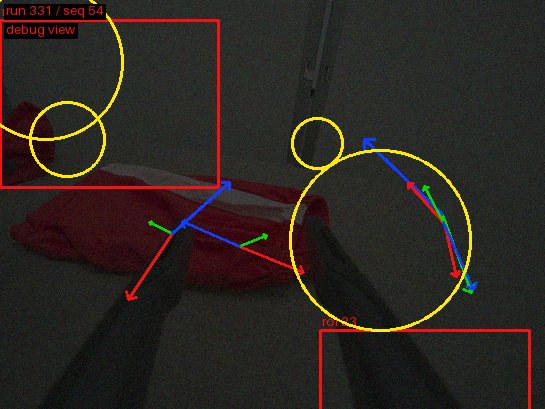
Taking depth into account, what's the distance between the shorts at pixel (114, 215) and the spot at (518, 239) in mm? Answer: approx. 523 millimeters
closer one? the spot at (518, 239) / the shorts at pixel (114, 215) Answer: the shorts at pixel (114, 215)
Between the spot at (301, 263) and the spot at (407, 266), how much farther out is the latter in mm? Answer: approx. 61 millimeters
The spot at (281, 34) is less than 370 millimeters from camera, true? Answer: nope
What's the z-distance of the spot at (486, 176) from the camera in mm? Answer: approx. 783 millimeters
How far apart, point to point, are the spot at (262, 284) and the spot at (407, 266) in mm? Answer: approx. 172 millimeters
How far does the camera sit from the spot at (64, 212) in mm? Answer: approx. 284 millimeters
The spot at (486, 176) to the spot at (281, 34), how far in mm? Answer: approx. 638 millimeters
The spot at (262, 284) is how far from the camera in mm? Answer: approx. 249 millimeters
